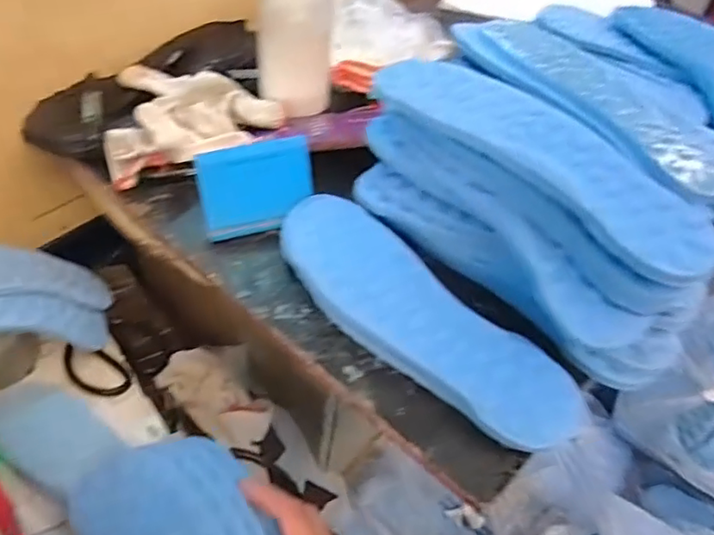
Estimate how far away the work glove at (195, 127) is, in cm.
58.4
